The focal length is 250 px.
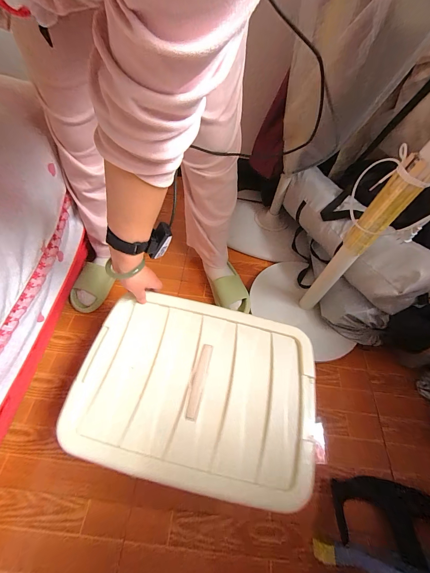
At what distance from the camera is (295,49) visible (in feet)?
1.928

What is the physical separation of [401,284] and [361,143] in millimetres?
533

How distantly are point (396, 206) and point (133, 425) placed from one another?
2.051 ft

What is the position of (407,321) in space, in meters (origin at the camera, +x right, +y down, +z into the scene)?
(0.539, 0.097, 0.703)

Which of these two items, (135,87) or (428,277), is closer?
(135,87)

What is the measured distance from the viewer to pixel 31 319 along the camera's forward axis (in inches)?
22.24

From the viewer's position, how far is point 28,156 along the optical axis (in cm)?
52.1

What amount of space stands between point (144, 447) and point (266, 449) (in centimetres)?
21.0

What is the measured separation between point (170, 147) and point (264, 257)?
72.0 centimetres

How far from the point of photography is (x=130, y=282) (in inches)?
19.02

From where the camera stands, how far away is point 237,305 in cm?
80.9

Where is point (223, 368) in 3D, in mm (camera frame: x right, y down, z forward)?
(18, 169, 515)

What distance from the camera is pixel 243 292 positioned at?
2.649 feet

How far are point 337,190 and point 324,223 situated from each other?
127 mm

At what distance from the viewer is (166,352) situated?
0.527m

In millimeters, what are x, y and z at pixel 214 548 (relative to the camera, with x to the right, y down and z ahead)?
(-1, 544, 519)

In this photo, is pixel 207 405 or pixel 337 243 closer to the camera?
pixel 207 405

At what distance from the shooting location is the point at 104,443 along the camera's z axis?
1.393 feet

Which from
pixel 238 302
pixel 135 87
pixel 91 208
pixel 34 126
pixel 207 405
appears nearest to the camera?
pixel 135 87

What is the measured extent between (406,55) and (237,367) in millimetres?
708

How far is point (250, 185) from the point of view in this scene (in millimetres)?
1046

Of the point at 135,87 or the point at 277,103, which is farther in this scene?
the point at 277,103

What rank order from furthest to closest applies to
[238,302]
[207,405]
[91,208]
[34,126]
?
1. [238,302]
2. [91,208]
3. [34,126]
4. [207,405]
